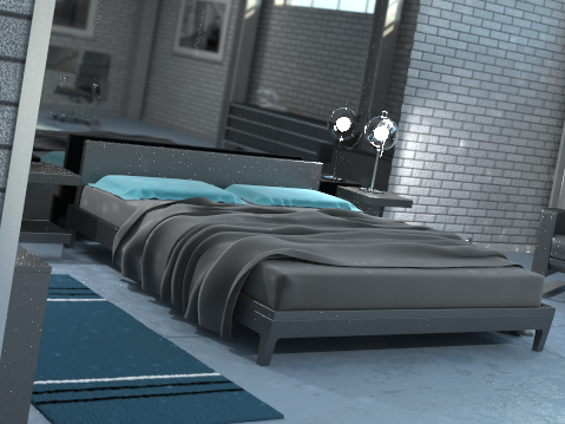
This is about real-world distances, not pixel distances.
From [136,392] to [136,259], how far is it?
5.24 feet

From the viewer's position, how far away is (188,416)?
3954 millimetres

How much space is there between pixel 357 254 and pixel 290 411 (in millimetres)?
1342

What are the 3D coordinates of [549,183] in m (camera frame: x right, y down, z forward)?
(2.40, -0.25, 9.37)

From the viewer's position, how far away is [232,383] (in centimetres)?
441

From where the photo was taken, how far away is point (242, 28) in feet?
23.0

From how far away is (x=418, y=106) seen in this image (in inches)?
326

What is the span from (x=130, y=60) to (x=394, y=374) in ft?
9.22

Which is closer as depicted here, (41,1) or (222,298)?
(41,1)

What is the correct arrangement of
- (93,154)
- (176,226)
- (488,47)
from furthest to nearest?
(488,47), (93,154), (176,226)

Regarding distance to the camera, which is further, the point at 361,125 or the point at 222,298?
the point at 361,125

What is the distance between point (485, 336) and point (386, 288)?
1163mm

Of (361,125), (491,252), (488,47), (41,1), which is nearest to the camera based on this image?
(41,1)

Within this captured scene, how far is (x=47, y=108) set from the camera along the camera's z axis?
6367 millimetres

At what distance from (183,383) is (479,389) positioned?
4.83 feet

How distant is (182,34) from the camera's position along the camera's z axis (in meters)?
6.77

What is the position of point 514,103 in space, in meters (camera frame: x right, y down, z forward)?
(2.00, -0.93, 8.90)

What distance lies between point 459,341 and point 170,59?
2.60 metres

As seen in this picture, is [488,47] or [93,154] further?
[488,47]

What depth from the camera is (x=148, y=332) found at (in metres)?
4.94

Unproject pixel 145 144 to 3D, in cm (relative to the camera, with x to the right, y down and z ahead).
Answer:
(-89, -44, 680)

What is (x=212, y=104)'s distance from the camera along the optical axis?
702 centimetres

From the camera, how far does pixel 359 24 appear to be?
7.57m
